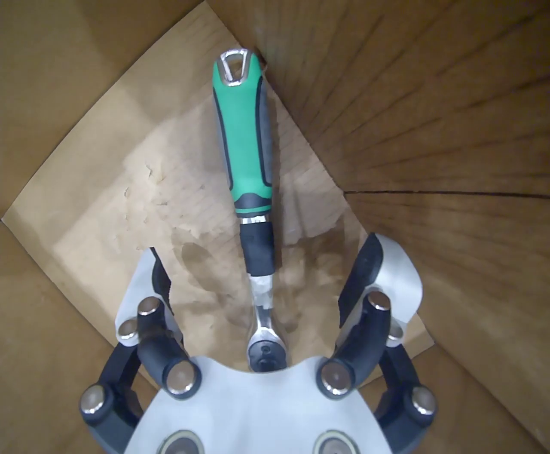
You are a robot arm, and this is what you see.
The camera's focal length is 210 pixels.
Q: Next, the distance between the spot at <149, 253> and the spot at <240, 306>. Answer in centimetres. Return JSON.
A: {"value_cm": 8.5}
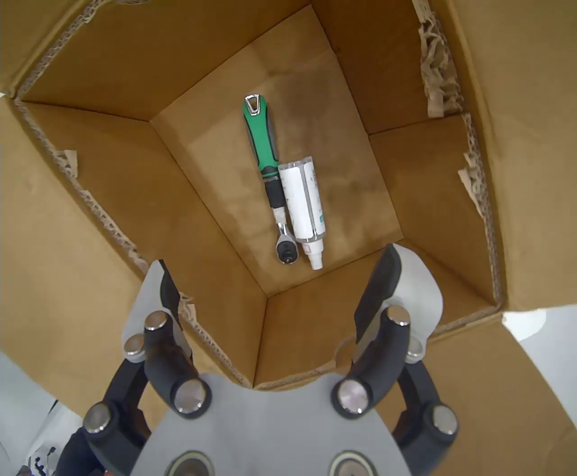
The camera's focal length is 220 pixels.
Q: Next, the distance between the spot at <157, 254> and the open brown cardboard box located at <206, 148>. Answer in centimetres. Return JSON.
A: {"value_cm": 15.0}
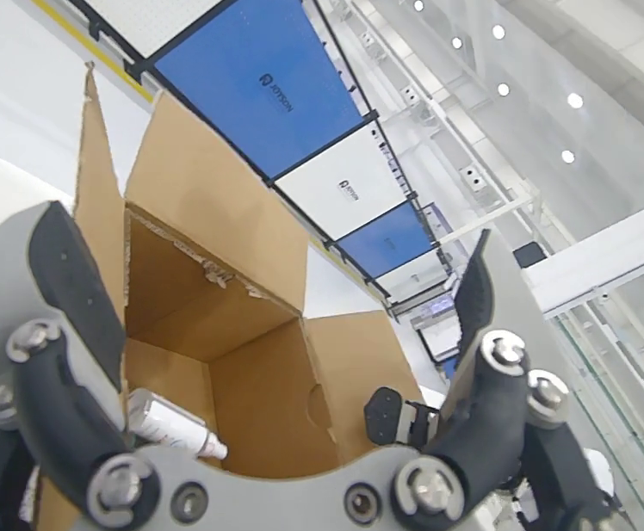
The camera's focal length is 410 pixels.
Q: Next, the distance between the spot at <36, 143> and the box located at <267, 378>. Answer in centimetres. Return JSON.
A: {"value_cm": 138.5}
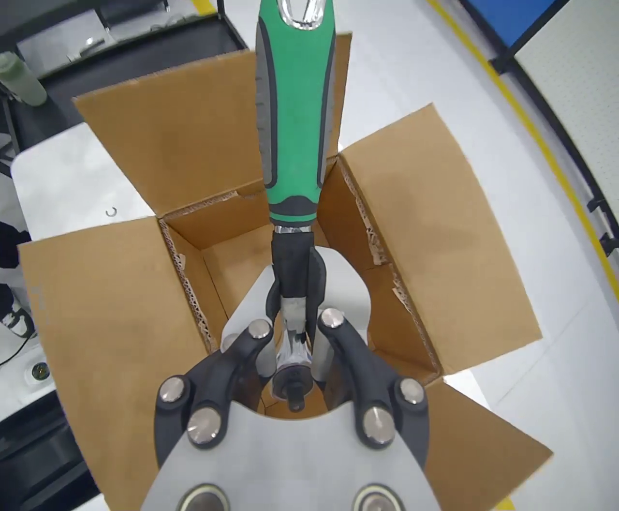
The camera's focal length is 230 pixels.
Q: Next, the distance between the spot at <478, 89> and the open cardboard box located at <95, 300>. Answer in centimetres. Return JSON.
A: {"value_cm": 228.2}
